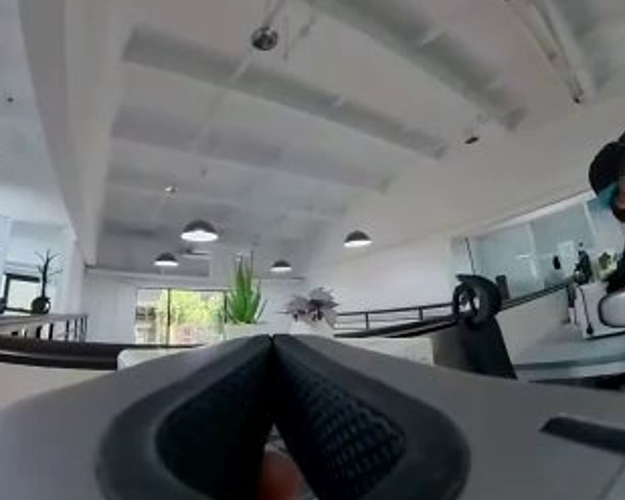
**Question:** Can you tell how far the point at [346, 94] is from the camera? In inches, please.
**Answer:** 144.2 in

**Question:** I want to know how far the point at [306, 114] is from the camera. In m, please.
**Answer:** 3.889 m

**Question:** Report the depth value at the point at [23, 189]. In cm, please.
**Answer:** 331.0 cm

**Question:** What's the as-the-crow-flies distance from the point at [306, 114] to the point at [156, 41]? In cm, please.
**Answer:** 215.0 cm

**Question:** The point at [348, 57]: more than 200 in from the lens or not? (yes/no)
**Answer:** no

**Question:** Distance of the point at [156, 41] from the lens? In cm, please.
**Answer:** 236.8 cm

